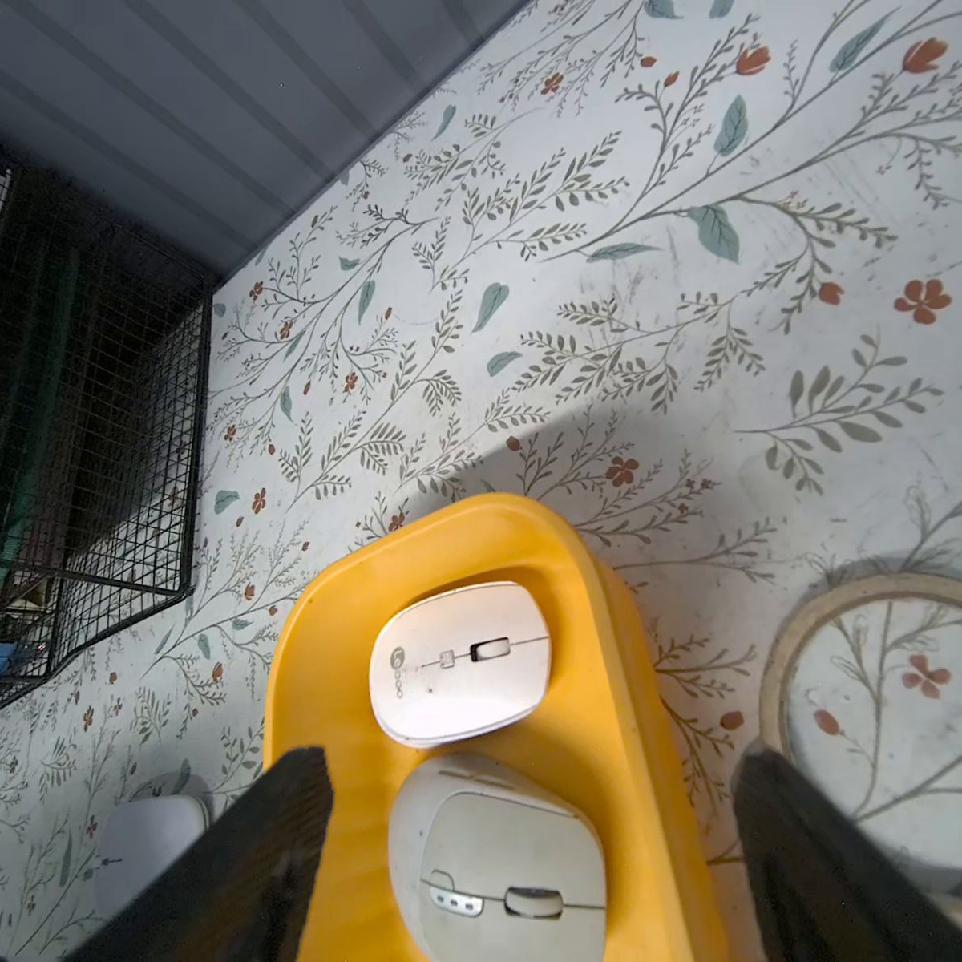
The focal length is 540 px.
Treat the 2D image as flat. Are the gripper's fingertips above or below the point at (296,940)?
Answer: above
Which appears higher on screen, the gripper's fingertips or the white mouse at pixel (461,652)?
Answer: the white mouse at pixel (461,652)
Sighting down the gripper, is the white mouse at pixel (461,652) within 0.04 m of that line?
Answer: nope
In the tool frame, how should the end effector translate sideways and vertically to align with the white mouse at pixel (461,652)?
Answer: 0.034 m left, 0.080 m down
